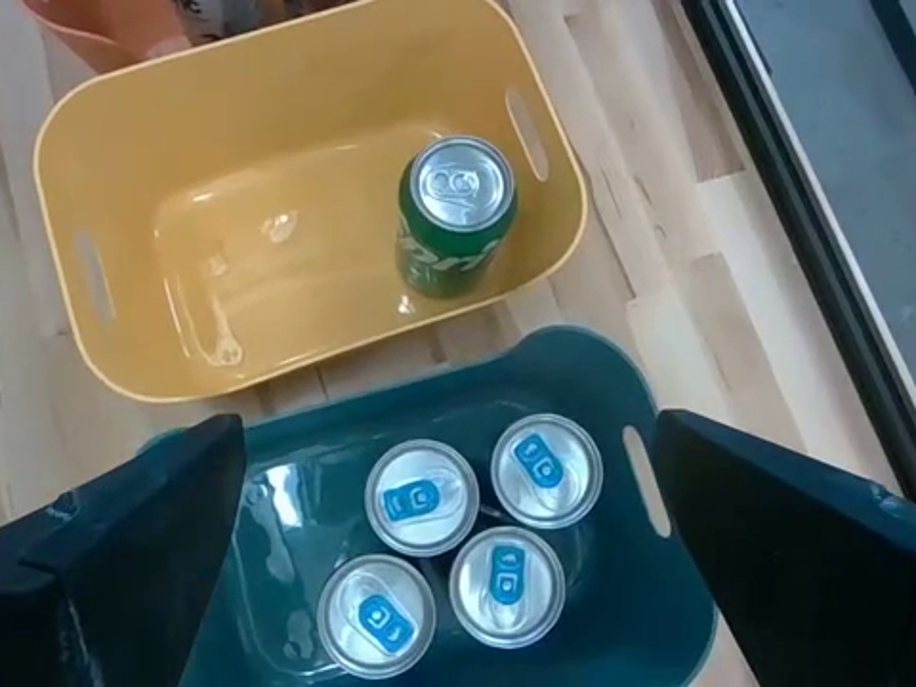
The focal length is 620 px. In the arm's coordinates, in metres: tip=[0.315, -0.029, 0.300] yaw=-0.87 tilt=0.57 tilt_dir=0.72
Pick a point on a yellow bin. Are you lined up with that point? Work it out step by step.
Yellow bin: pixel (226, 153)
Going straight down, the gripper lands at: (431, 460)
Offset right in the picture: about -0.136 m
Offset up in the picture: about 0.206 m
Picture right, in the arm's axes = (cos(yaw), sin(yaw)) = (cos(-0.87), sin(-0.87)) = (0.645, -0.764)
Picture up, in the arm's axes = (-sin(yaw), cos(yaw)) = (0.764, 0.645)
Move = offset right * picture right + offset up * picture up = -0.136 * (0.645, -0.764) + 0.206 * (0.764, 0.645) = (0.070, 0.237) m
New position = tip + move = (0.315, -0.029) + (0.070, 0.237) = (0.385, 0.208) m
Length of the move = sqrt(0.070^2 + 0.237^2) = 0.247 m
Lined up (within 0.02 m)? 0.247 >= 0.02, so no
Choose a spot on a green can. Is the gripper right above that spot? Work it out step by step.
Green can: pixel (458, 187)
Going straight down, the gripper lands at: (431, 460)
Offset right in the picture: about 0.015 m
Offset up in the picture: about 0.139 m
Picture right, in the arm's axes = (cos(yaw), sin(yaw)) = (cos(-0.87), sin(-0.87)) = (0.645, -0.764)
Picture up, in the arm's axes = (-sin(yaw), cos(yaw)) = (0.764, 0.645)
Move = offset right * picture right + offset up * picture up = 0.015 * (0.645, -0.764) + 0.139 * (0.764, 0.645) = (0.116, 0.078) m
New position = tip + move = (0.315, -0.029) + (0.116, 0.078) = (0.431, 0.049) m
Length of the move = sqrt(0.116^2 + 0.078^2) = 0.140 m
Lined up (within 0.02 m)? 0.140 >= 0.02, so no
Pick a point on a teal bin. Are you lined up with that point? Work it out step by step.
Teal bin: pixel (628, 638)
Going straight down, the gripper lands at: (431, 460)
Offset right in the picture: about 0.108 m
Offset up in the picture: about -0.094 m
Picture right, in the arm's axes = (cos(yaw), sin(yaw)) = (cos(-0.87), sin(-0.87)) = (0.645, -0.764)
Picture up, in the arm's axes = (-sin(yaw), cos(yaw)) = (0.764, 0.645)
Move = offset right * picture right + offset up * picture up = 0.108 * (0.645, -0.764) + (-0.094) * (0.764, 0.645) = (-0.002, -0.143) m
New position = tip + move = (0.315, -0.029) + (-0.002, -0.143) = (0.313, -0.172) m
Length of the move = sqrt((-0.002)^2 + (-0.143)^2) = 0.143 m
Lined up (within 0.02 m)? 0.143 >= 0.02, so no
